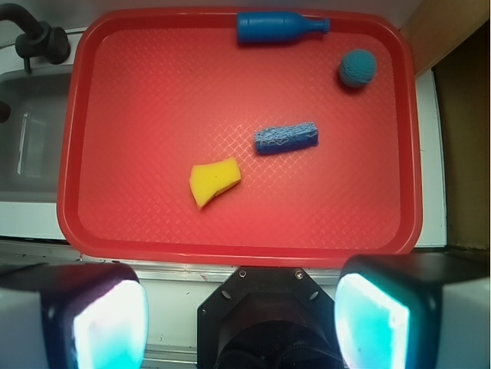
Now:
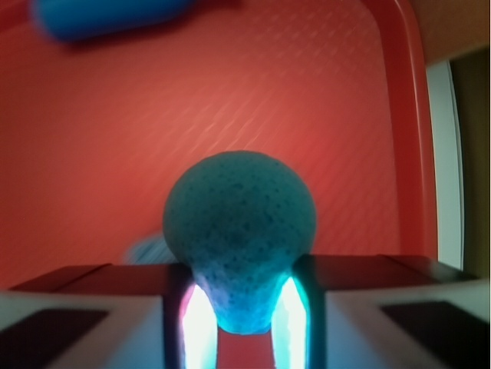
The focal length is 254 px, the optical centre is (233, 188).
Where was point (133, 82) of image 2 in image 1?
[253, 65]
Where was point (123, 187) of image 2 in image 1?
[240, 114]
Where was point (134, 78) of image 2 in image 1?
[254, 63]
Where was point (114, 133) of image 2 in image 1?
[240, 87]
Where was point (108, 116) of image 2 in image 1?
[238, 79]
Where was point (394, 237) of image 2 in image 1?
[394, 165]
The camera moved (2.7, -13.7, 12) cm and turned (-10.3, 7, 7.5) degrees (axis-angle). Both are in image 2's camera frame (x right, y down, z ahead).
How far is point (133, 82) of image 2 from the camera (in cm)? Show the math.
In image 1: (253, 65)
Lens distortion: small
With the camera's turn undone = (253, 65) rotated by (10.3, -7, -7.5) degrees = (201, 3)
Parallax in y = 3 - 82 = -79 px
Pixels from centre = 3 - 188 = -185 px
Depth = (focal length × move down - pixels from centre × move ahead) / parallax = (254 × (-13.7) - (-185) × 12) / (-79) = (-3479.8 - (-2220)) / (-79) = -1259.8 / (-79) = 15.9 cm
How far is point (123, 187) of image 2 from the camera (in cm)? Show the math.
In image 1: (240, 114)
Lens distortion: small
With the camera's turn undone = (240, 114) rotated by (10.3, -7, -7.5) degrees = (195, 62)
Parallax in y = 62 - 187 = -125 px
Pixels from centre = 62 - 188 = -126 px
Depth = (focal length × move down - pixels from centre × move ahead) / parallax = (254 × (-13.7) - (-126) × 12) / (-125) = (-3479.8 - (-1512)) / (-125) = -1967.8 / (-125) = 15.7 cm
